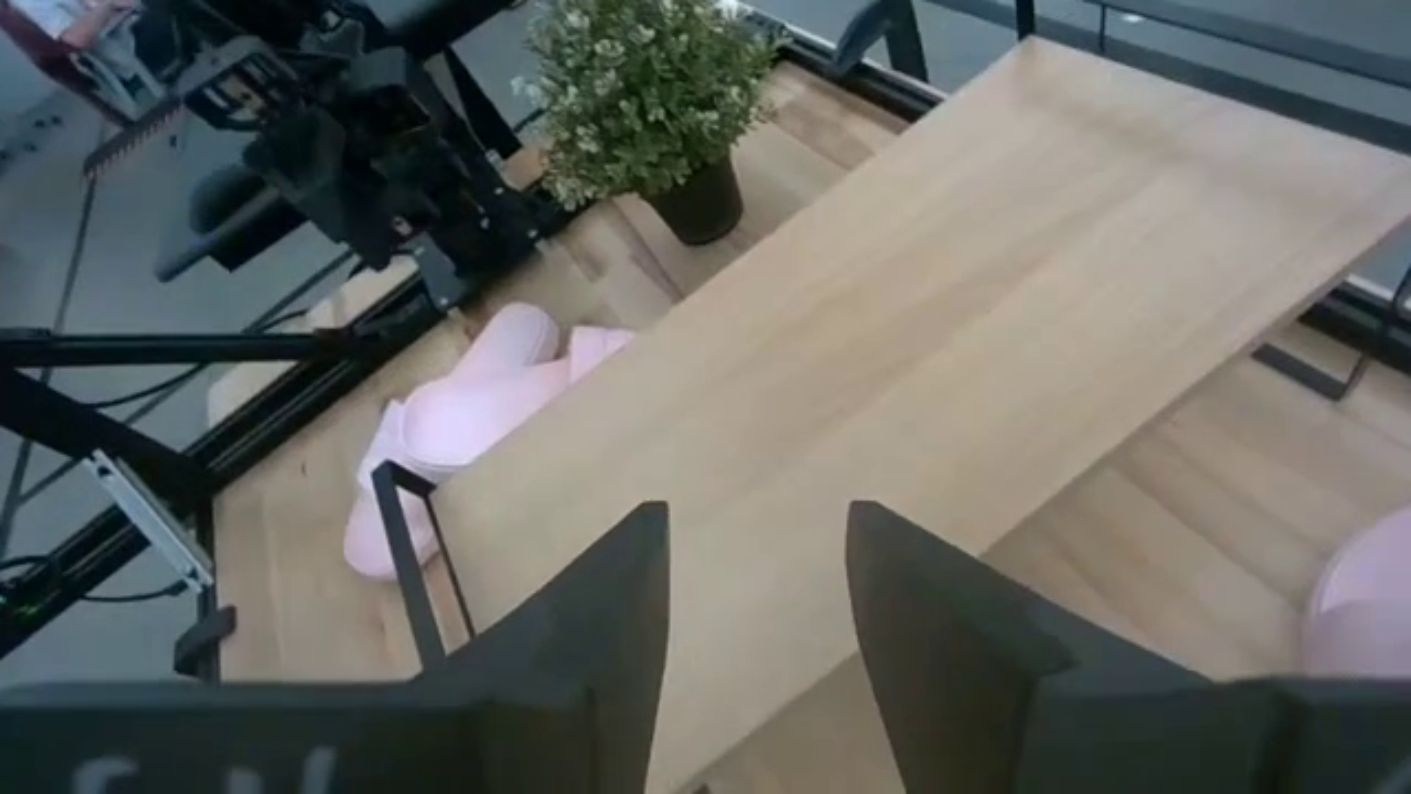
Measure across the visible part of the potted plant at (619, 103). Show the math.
Actual span ≈ 15.7 cm
Edges: (522, 83), (746, 130)
Span in the image = √((746 − 522)² + (130 − 83)²) = 229 px
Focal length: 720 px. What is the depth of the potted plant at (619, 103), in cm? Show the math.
Depth = focal length × actual span ÷ span in the image = 720 × 15.7 ÷ 229 = 49.4 cm
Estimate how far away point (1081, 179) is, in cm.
32.1
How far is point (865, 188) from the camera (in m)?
0.37
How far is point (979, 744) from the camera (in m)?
0.07
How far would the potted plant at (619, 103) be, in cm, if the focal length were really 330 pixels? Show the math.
Depth = focal length × actual span ÷ span in the image = 330 × 15.7 ÷ 229 = 22.6 cm
